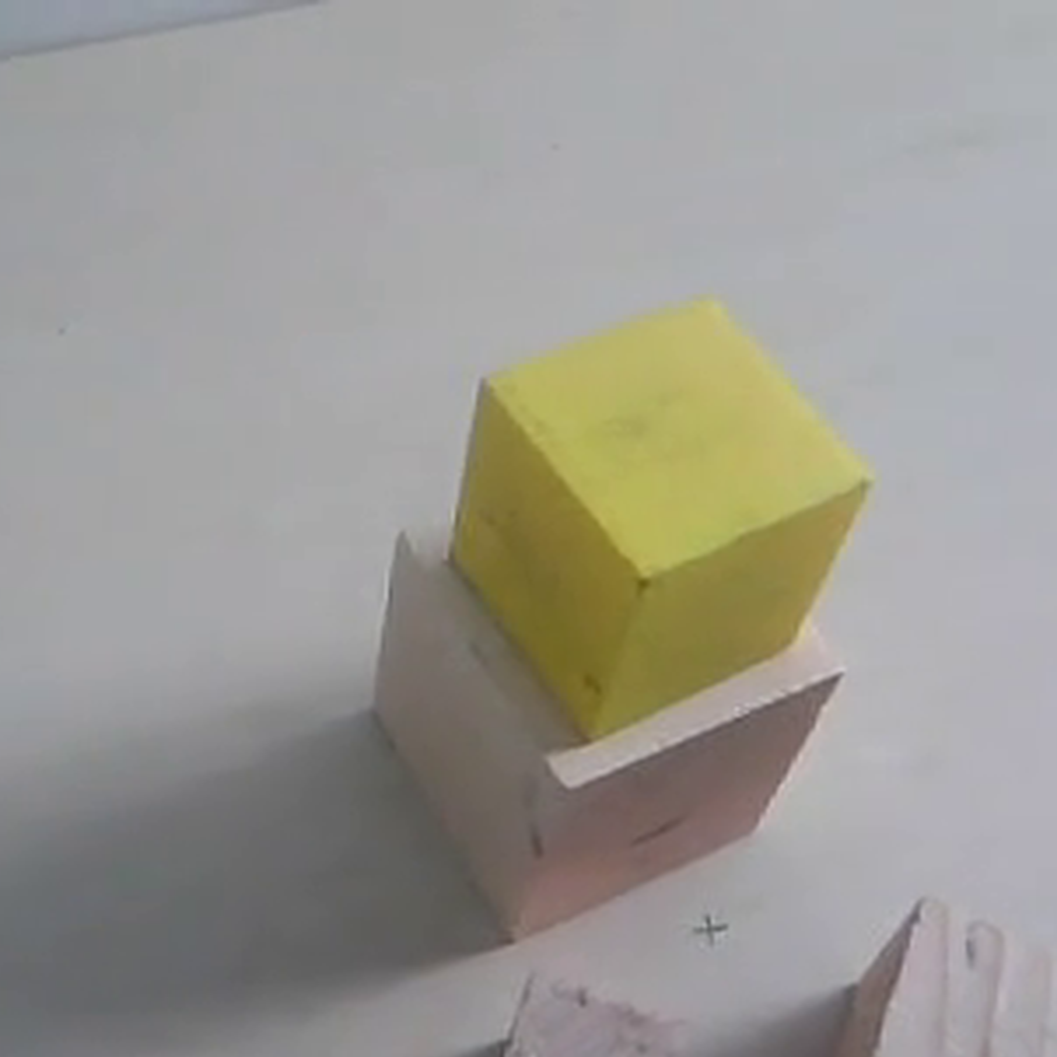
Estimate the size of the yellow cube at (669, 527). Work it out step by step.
True size ≈ 8.6 cm
Edge pixels: (541, 357), (766, 656)
Size in the image = √((766 - 541)² + (656 - 357)²) = 374 px
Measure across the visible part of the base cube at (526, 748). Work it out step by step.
True size ≈ 10.6 cm
Edge pixels: (379, 712), (766, 808)
Size in the image = √((766 - 379)² + (808 - 712)²) = 399 px
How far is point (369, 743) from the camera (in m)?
0.470
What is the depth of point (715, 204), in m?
0.604
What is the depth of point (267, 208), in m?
0.572
